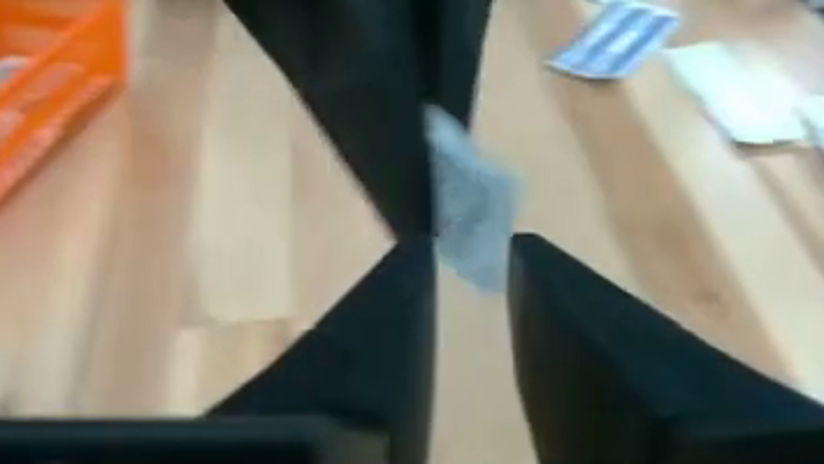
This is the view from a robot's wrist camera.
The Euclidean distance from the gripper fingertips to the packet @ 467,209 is 48 mm.
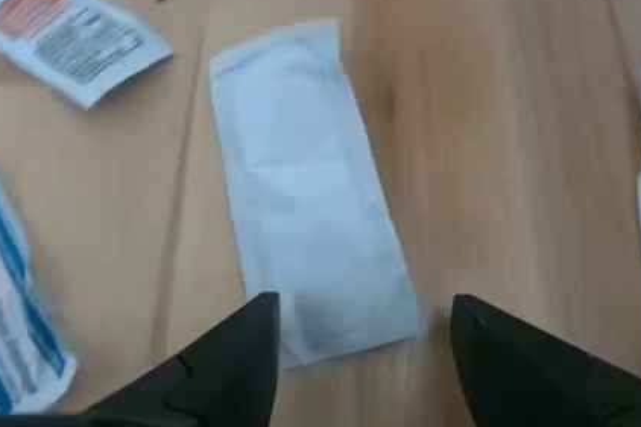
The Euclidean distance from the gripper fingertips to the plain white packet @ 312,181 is 36 mm.
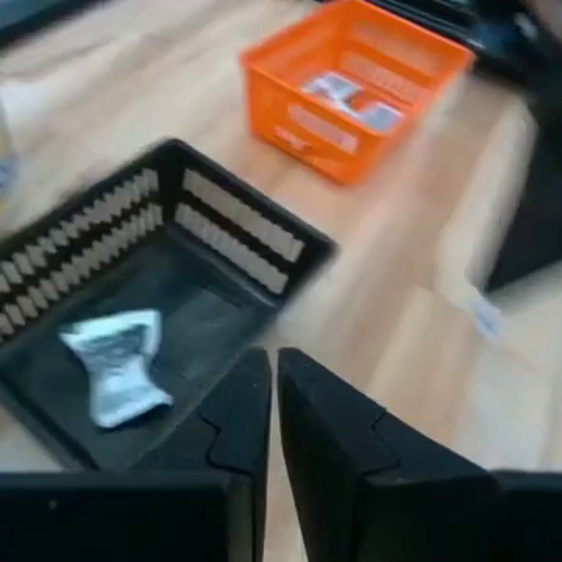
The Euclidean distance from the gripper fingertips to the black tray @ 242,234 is 177 mm.
